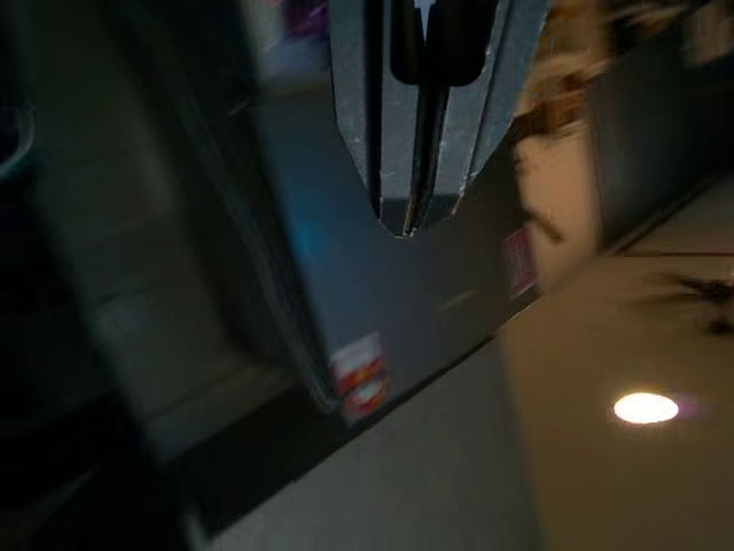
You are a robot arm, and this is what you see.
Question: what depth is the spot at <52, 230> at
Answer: 83.9 cm

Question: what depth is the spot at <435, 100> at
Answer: 7.3 cm

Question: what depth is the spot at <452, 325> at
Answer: 96.7 cm

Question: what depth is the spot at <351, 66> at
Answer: 6.8 cm

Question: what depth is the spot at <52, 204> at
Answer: 83.5 cm

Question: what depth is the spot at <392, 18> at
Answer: 6.3 cm

